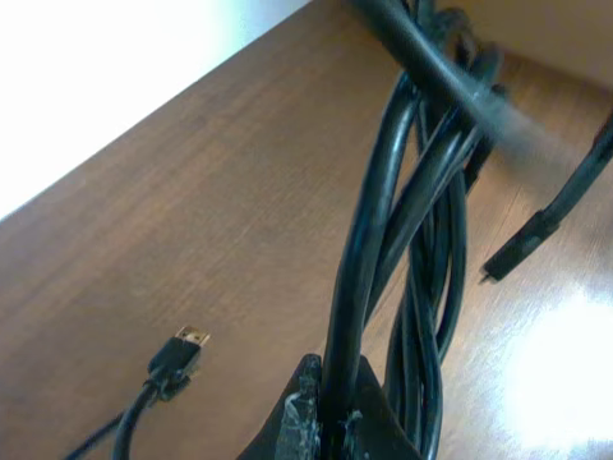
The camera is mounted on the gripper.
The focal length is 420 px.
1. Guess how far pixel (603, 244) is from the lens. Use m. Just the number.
0.480
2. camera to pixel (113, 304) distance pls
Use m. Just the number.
0.440
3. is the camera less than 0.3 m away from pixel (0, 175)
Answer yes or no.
No
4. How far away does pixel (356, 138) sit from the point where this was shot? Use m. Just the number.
0.587
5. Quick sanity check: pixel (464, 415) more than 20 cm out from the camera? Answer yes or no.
Yes
